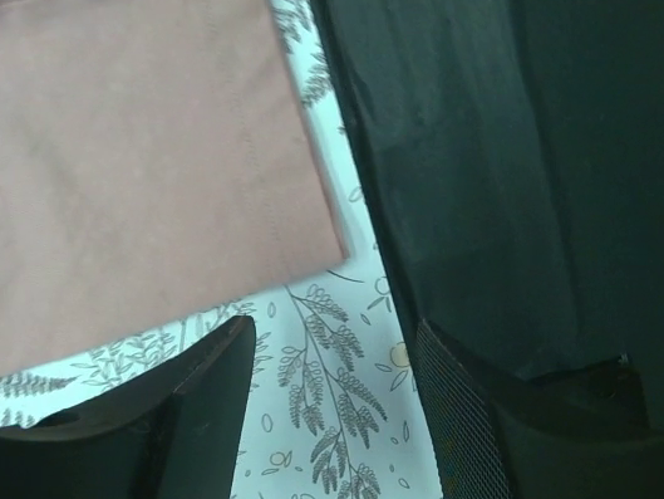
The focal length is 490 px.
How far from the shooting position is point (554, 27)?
17.8cm

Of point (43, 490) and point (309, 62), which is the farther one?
point (309, 62)

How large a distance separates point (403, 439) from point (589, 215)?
115mm

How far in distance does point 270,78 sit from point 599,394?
0.177 m

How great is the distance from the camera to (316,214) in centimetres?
18.4

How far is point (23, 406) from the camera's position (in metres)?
0.191

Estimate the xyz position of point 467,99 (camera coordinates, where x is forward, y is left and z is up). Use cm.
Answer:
(18.1, -4.9, 5.4)

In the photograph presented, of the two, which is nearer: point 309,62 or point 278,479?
point 309,62

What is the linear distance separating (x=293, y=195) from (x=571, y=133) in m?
0.106

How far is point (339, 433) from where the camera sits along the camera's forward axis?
0.197 metres

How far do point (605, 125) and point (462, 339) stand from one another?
0.319 feet

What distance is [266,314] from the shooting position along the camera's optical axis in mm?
189

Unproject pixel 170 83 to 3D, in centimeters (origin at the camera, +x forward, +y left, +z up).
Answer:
(17.6, 5.7, 5.9)

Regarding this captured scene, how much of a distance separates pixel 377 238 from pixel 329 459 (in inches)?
3.66

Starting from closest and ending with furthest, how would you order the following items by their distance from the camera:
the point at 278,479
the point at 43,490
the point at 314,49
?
the point at 43,490, the point at 314,49, the point at 278,479

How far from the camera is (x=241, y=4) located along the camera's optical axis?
17.3 cm

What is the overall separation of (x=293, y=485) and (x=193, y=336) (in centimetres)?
7.5

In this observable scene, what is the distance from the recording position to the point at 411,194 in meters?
0.185

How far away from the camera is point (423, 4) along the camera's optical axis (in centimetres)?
17.5

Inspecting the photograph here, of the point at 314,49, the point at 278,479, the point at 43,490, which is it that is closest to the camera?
the point at 43,490

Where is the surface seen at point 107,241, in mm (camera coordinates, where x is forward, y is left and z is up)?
(183, 84, 3)

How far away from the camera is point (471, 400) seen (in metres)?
0.087
